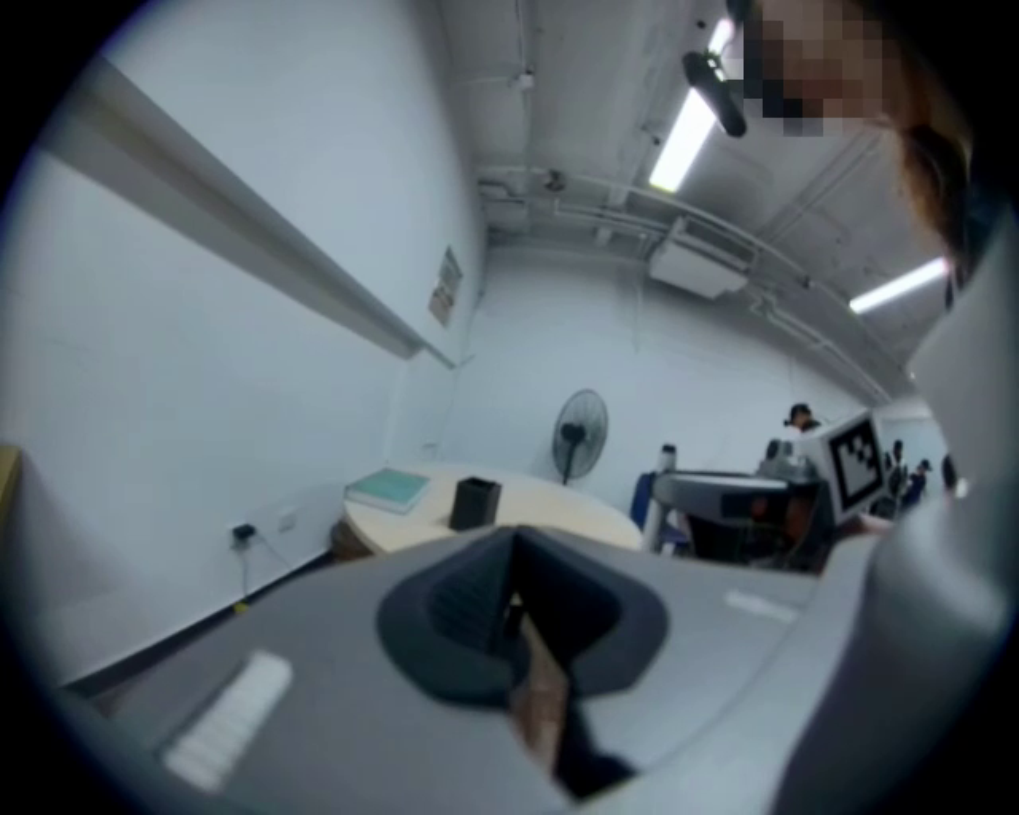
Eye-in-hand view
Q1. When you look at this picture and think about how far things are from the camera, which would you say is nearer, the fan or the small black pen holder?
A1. It's the small black pen holder.

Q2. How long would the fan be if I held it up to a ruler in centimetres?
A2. It comes to about 79 cm.

